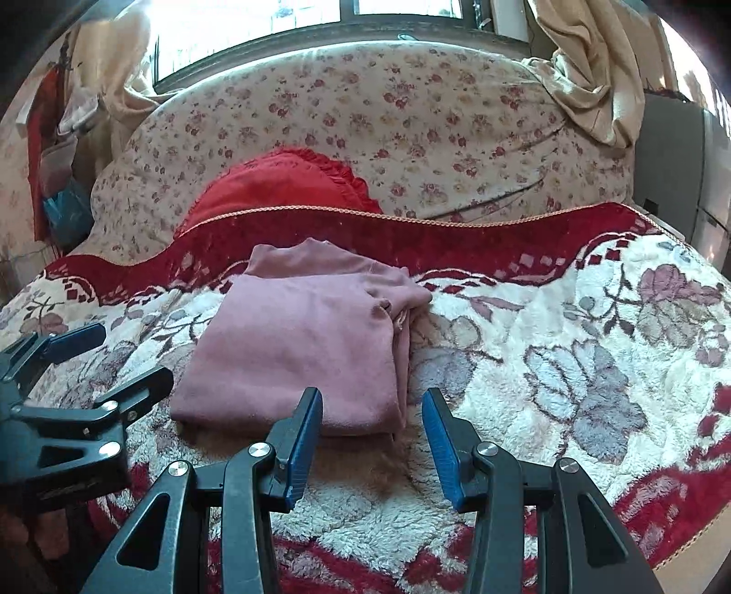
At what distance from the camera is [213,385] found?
0.189 metres

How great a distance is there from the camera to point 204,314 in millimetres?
317

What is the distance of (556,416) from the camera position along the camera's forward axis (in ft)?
0.582

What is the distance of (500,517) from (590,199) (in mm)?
721

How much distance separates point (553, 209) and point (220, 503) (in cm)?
65.3

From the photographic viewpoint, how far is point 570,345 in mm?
236

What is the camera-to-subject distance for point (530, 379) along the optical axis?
0.211m

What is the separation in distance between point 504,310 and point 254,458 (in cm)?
31.0

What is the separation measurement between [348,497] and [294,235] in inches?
13.60

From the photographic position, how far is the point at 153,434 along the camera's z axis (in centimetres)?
17.9

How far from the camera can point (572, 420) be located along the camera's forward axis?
0.559 feet

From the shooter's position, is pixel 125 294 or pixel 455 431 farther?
pixel 125 294

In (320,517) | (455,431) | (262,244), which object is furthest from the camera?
(262,244)

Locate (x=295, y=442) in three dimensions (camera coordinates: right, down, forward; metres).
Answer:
(-0.022, 0.037, 0.080)

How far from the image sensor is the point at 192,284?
1.224 feet

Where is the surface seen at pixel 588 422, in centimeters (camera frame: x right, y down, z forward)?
(17.5, 7.9, 16.3)

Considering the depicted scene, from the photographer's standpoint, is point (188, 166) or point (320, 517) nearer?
point (320, 517)

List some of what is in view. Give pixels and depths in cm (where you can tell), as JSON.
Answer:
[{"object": "red frilled cushion", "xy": [283, 182], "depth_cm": 41.5}, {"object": "pink garment", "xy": [297, 347], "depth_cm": 20.8}, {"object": "floral padded backrest", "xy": [411, 114], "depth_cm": 47.2}, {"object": "grey cabinet", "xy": [675, 151]}]
